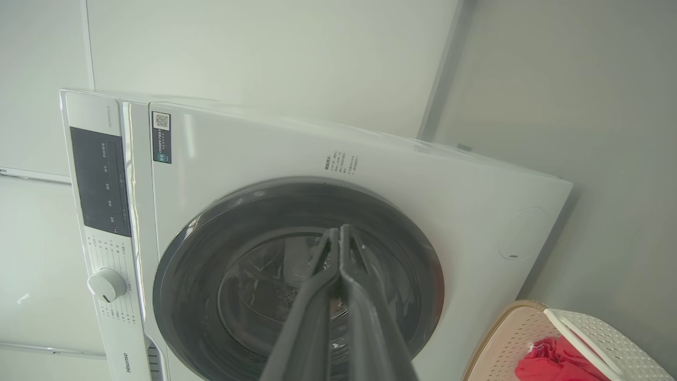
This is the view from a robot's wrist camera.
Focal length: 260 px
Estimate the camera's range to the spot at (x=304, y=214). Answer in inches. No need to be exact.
14 in.
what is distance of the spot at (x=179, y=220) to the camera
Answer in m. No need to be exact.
It's about 0.35 m away.
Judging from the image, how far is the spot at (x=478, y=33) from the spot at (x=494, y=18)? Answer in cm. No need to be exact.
~6 cm
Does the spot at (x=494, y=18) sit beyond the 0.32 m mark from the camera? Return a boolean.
true
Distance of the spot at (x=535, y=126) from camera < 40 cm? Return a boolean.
false
